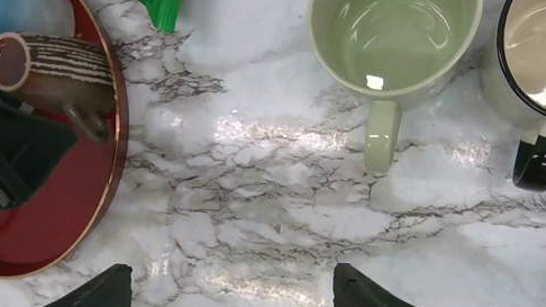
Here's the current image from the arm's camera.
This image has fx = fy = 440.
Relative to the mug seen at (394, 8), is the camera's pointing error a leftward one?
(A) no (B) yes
B

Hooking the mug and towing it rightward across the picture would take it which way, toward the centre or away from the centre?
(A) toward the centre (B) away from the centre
B

